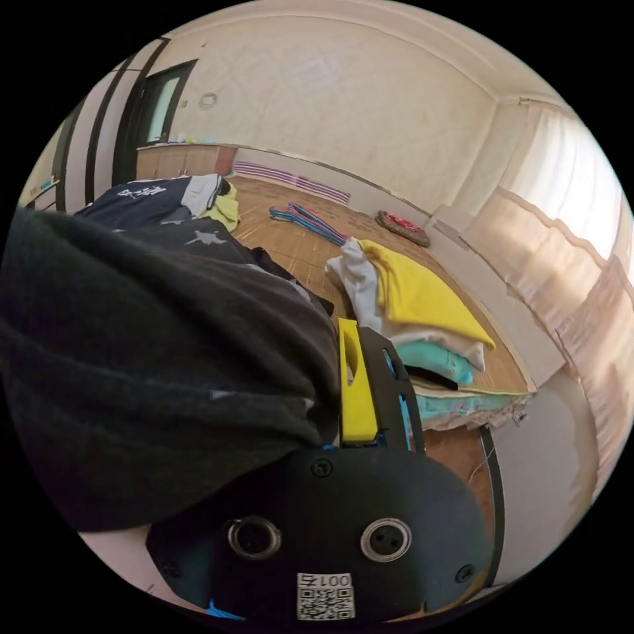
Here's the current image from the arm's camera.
am i right that the spot at pixel (366, 168) is further from camera than the spot at pixel (314, 282)
Answer: yes
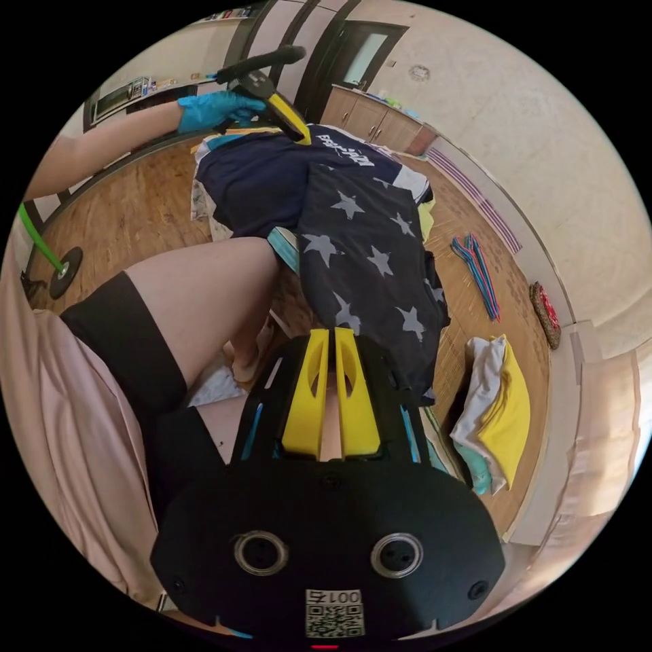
am i right that the spot at pixel (464, 318) is further from camera than the spot at pixel (392, 479)
Answer: yes
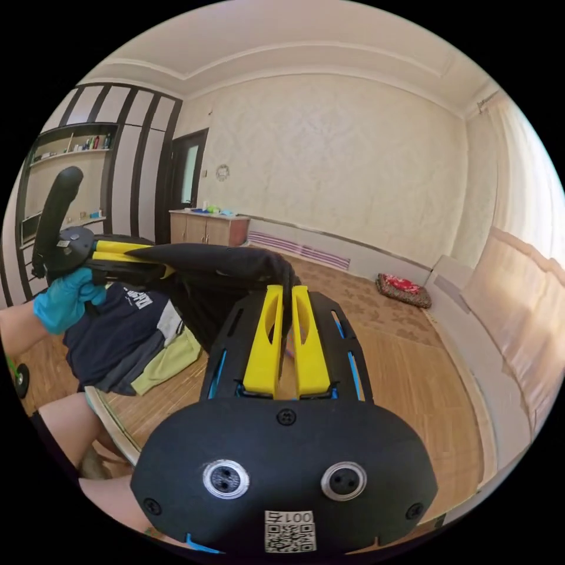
am i right that the spot at pixel (163, 220) is further from camera than the spot at pixel (207, 160)
Answer: yes
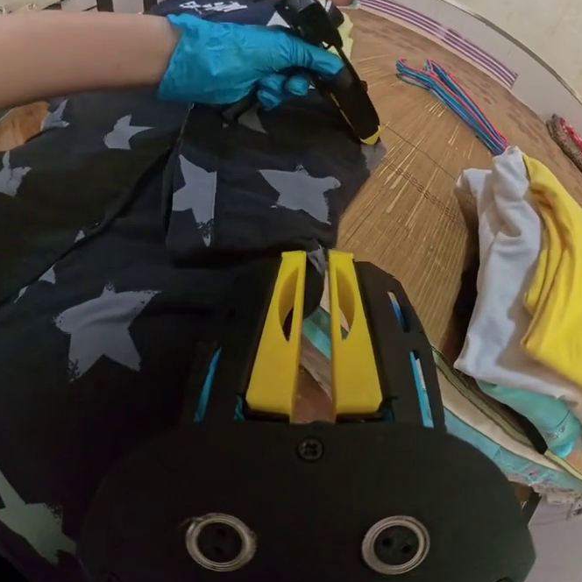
am i right that the spot at pixel (359, 343) is further from camera than the spot at pixel (460, 413)
Answer: no
